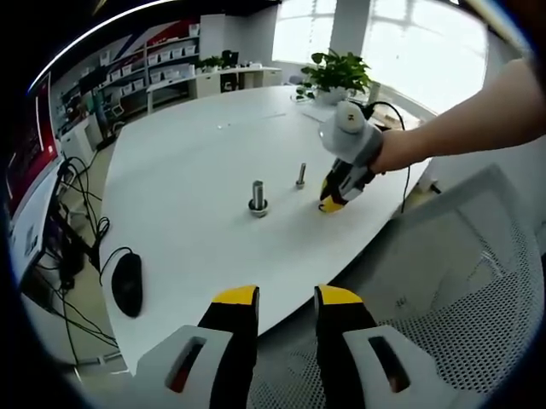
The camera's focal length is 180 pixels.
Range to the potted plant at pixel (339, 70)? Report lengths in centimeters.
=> roughly 75.7cm
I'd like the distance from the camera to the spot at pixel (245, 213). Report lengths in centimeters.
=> roughly 32.9cm
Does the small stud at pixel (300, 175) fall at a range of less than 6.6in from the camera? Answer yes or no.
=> no
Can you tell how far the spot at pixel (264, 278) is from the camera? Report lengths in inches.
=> roughly 9.9in
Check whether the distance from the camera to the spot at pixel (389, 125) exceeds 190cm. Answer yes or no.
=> no
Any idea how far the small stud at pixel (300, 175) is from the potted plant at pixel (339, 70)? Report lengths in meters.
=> roughly 0.849m
